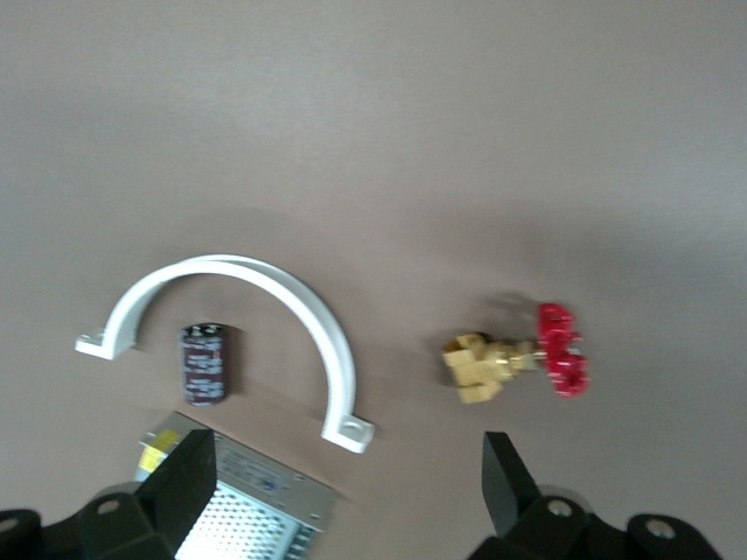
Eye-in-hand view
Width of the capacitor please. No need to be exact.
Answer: 27 mm.
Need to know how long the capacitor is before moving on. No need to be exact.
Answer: 51 mm.
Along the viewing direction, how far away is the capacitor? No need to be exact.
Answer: 280 mm.
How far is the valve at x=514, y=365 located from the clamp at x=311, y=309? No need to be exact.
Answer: 120 mm.
